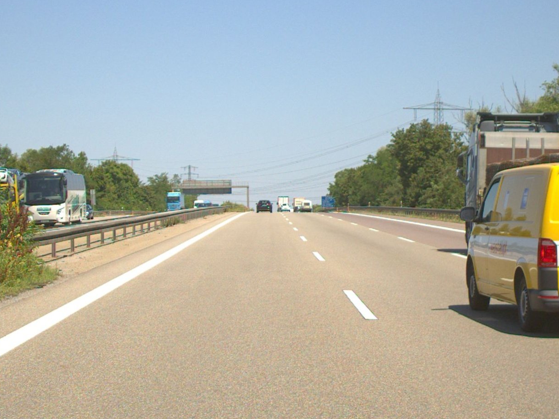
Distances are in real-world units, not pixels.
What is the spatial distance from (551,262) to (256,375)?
4.72 m

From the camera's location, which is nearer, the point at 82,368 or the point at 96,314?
the point at 82,368

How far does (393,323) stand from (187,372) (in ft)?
18.6

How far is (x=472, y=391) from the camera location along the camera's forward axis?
1236 cm

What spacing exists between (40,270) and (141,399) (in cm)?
1577

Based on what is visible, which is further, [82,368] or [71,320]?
[71,320]

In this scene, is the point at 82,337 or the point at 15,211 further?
the point at 15,211

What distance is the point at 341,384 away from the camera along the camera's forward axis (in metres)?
12.6

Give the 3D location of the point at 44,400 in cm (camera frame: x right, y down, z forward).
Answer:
(-172, 139, 1144)

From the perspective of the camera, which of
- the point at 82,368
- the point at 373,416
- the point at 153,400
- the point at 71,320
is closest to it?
the point at 373,416

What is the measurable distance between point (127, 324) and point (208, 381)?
18.3 feet

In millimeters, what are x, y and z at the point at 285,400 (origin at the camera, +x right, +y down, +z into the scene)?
(43, 1419, 11678)

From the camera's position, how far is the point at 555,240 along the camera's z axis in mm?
16924

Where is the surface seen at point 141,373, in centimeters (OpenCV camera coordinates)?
(-118, 138, 1331)

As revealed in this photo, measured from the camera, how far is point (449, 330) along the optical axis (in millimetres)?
18036

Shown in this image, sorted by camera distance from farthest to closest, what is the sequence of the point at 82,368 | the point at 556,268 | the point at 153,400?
the point at 556,268, the point at 82,368, the point at 153,400

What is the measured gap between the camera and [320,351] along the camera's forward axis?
15365 mm

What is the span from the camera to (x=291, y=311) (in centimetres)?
2032

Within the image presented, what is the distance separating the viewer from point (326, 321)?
748 inches

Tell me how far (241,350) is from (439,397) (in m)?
3.83

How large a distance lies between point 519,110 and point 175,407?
3290 cm

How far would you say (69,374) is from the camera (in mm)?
13284

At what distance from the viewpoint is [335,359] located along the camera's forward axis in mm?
14562
